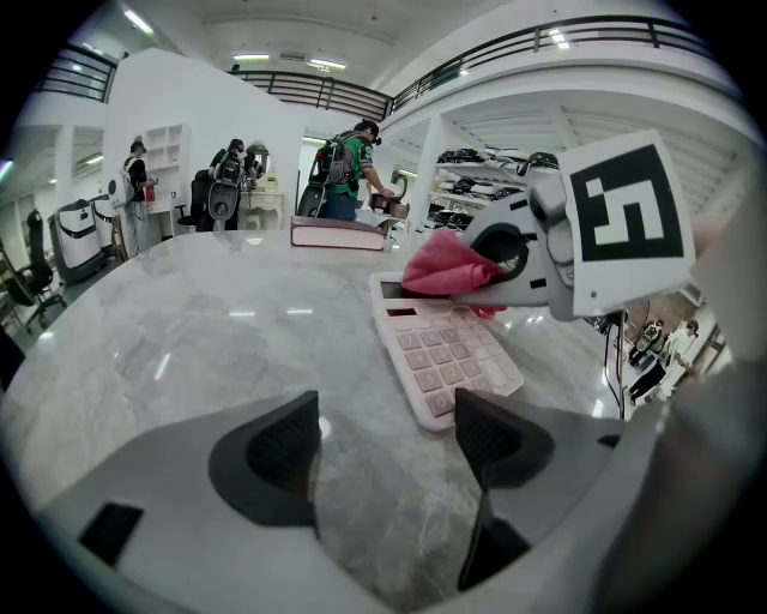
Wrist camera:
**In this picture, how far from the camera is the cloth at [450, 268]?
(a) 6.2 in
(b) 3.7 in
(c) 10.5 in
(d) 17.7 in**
(a) 6.2 in

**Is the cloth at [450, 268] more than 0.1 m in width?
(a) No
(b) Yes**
(a) No

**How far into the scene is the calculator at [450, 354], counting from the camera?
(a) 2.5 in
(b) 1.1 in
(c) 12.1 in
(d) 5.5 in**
(d) 5.5 in

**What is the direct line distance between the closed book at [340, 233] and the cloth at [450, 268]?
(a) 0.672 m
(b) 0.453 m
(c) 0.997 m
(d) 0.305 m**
(d) 0.305 m

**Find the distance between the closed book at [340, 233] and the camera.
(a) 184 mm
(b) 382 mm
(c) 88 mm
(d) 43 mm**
(b) 382 mm

